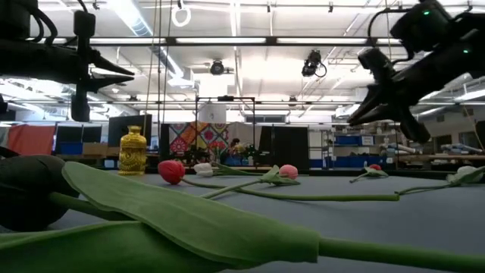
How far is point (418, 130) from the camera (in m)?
0.401
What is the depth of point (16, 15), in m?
0.375
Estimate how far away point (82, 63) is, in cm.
42.3
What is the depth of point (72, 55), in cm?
40.2
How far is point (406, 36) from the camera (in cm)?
41.7
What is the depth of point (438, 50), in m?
0.393
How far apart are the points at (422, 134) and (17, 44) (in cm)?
64.5
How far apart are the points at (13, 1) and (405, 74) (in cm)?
62.1
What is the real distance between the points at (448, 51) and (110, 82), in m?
0.567
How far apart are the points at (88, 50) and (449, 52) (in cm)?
58.7
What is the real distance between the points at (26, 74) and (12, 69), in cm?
1.8
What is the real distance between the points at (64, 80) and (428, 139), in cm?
61.1
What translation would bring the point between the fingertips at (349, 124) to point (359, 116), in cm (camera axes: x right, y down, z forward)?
0.9, -1.4, -1.7
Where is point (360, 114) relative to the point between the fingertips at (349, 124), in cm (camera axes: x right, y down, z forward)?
1.0, -1.6, -1.9
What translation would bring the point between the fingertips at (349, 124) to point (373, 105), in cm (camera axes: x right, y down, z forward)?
2.5, -3.0, -3.2
